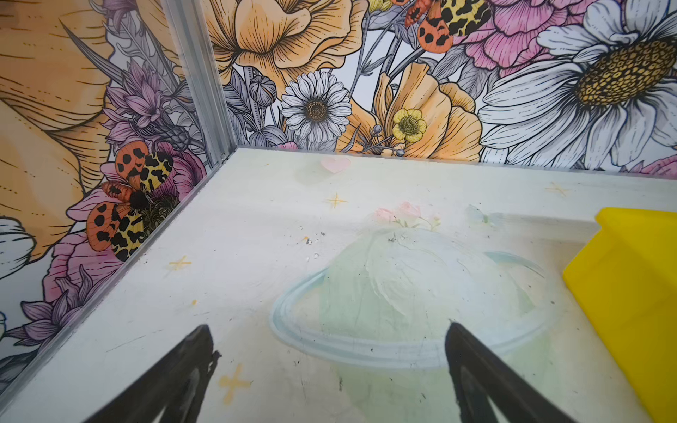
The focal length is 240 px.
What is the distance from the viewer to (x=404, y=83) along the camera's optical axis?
0.39m

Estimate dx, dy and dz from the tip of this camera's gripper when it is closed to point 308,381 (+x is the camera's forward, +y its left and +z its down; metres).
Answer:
(0.080, 0.016, 0.071)

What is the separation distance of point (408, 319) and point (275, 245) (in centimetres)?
15.6

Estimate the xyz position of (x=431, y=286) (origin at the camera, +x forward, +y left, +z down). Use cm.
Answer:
(23.1, -9.7, 7.5)

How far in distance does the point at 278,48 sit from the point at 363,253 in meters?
0.34

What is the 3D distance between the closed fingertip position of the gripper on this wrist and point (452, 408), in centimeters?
13.5

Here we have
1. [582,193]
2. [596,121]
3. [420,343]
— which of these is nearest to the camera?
[420,343]

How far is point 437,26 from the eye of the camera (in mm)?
340

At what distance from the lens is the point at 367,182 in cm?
36.5

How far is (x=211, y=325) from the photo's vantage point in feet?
0.67

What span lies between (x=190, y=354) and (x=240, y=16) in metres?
0.45

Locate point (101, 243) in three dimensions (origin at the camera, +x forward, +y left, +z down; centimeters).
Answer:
(28.0, 27.1, 4.4)

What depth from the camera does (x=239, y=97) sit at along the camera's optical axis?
0.44 m

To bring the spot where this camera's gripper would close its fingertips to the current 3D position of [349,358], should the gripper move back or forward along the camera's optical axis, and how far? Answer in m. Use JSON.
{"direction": "forward", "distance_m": 0.091}

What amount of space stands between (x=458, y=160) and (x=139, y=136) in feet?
1.68

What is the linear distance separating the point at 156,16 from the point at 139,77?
90 millimetres

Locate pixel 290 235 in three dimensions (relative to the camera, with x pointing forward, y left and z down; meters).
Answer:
(0.285, 0.049, 0.035)

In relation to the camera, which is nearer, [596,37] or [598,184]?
[596,37]

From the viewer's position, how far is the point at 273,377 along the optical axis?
17.7 centimetres

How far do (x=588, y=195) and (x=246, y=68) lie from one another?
561 millimetres

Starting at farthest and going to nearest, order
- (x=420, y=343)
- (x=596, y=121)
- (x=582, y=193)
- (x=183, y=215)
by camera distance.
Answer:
(x=596, y=121), (x=582, y=193), (x=183, y=215), (x=420, y=343)

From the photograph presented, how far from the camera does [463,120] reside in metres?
0.40

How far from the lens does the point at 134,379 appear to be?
0.580 feet

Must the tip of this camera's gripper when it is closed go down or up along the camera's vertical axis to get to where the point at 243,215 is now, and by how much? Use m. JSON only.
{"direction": "up", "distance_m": 0.038}

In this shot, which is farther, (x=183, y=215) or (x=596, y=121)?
(x=596, y=121)

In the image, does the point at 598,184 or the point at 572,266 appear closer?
the point at 572,266

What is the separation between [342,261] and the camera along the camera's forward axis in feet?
0.84
